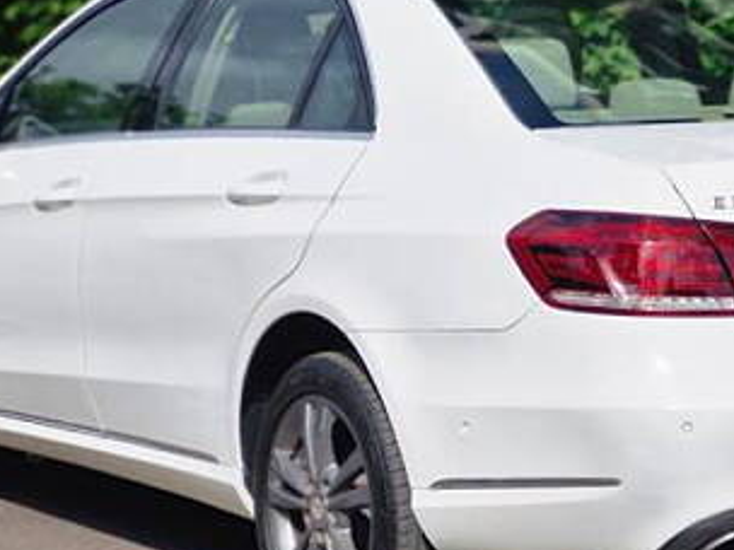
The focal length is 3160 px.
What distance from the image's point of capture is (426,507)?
657cm

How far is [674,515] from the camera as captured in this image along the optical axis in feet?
20.3

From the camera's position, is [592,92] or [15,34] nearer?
[592,92]

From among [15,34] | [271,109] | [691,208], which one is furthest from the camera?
[15,34]

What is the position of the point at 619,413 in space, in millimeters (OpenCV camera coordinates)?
(496, 273, 6196)

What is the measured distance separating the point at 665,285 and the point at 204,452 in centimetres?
169

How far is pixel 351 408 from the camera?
267 inches

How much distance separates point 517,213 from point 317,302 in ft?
2.25

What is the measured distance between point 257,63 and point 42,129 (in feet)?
3.53

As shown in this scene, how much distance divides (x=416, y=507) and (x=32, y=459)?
3598 mm

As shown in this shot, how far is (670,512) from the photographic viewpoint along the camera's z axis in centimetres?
620

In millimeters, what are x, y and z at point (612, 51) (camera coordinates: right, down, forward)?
(558, -509, 7173)

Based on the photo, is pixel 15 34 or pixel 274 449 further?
pixel 15 34

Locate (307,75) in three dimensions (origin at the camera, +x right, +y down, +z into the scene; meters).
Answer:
(-0.14, -0.46, 7.34)

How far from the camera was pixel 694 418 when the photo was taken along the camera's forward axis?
6146 millimetres

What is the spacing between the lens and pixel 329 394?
22.6ft

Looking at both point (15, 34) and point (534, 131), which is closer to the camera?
point (534, 131)

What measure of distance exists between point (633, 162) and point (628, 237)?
0.18 m

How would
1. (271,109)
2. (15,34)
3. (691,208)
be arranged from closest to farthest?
(691,208), (271,109), (15,34)

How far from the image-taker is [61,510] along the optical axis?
355 inches

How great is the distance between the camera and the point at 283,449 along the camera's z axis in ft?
23.3

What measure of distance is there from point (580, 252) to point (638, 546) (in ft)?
1.96

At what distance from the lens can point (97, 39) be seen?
8410 millimetres
